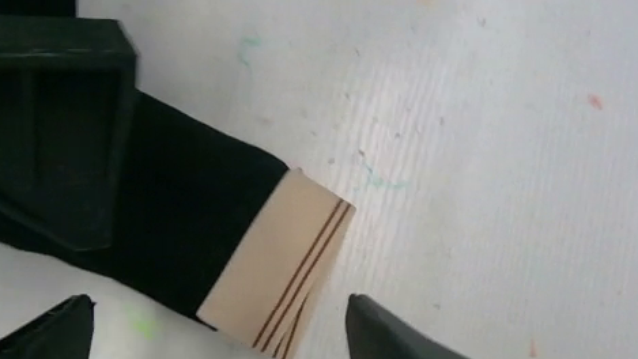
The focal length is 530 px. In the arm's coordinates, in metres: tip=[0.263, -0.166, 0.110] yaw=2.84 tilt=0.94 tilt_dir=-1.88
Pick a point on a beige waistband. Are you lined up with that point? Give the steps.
Beige waistband: pixel (261, 299)
Spot straight below the gripper: (225, 292)
Gap right in the image ~ 0.016 m
Gap up in the image ~ -0.003 m
Image right, in the arm's axes = (cos(yaw), sin(yaw)) = (cos(2.84), sin(2.84)) = (-0.955, 0.297)
Image up, in the arm's axes = (-sin(yaw), cos(yaw)) = (-0.297, -0.955)
Move = gap right * image right + gap up * image up = 0.016 * (-0.955, 0.297) + (-0.003) * (-0.297, -0.955) = (-0.014, 0.008) m
Target = tip + move = (0.263, -0.166) + (-0.014, 0.008) = (0.249, -0.158) m
Length of the move = sqrt((-0.014)**2 + 0.008**2) = 0.016 m
Lined up (within 0.02 m)? 0.016 < 0.02, so yes
